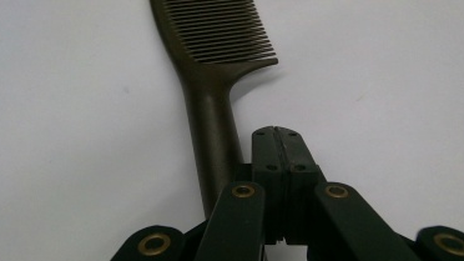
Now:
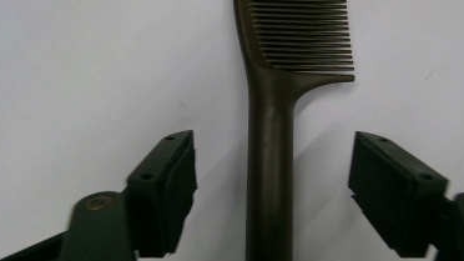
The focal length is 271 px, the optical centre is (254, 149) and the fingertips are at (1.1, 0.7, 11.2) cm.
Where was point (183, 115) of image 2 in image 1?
[129, 100]
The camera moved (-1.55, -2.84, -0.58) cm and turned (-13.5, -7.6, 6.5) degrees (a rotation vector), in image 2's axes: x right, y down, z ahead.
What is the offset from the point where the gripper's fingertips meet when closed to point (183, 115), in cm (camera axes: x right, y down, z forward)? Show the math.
Same point in image 1: (129, 100)
Lens distortion: small
Corrected for the turn = (129, 100) rotated by (13.5, 7.6, -6.5) degrees = (155, 48)
Parallax in y = 48 − 115 = -67 px
Pixels from centre = 48 − 149 = -101 px
Depth = (focal length × move down − pixels from centre × move ahead) ÷ parallax = (271 × (-2.84) − (-101) × (-0.58)) ÷ (-67) = (-769.64 − 58.58) ÷ (-67) = -828.22 ÷ (-67) = 12.4 cm
Right of the camera = (x − centre x) × depth ÷ focal length = (183 − 254) × 12.4 ÷ 271 = -3.2 cm
Down from the camera = (y − centre y) × depth ÷ focal length = (115 − 149) × 12.4 ÷ 271 = -1.6 cm
From the fingertips = (right, down, depth) − fingertips = (-3.2, -1.6, 12.4) − (1.1, 0.7, 11.2) = (-4.3, -2.3, 1.2) cm
Between the fingers? no
